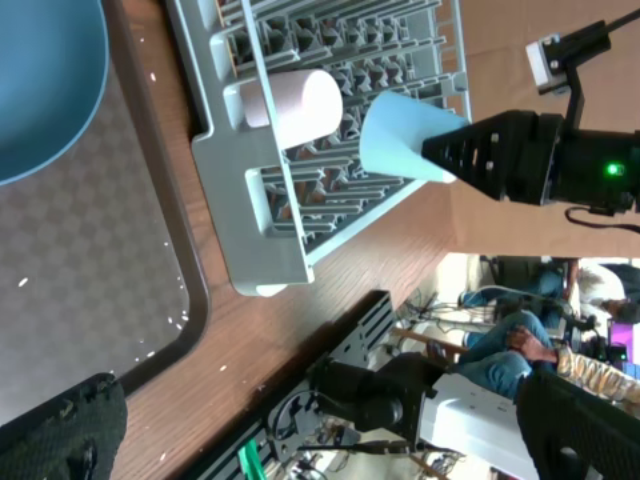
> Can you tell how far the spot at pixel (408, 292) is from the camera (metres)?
Approximately 0.783 m.
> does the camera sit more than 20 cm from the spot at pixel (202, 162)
yes
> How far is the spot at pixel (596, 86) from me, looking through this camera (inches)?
28.3 in.
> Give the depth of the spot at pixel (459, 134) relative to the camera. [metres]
Its depth is about 0.341 m.
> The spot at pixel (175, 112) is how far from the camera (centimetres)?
38.5 cm, roughly.
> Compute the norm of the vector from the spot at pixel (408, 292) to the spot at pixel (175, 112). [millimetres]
I get 534 mm.
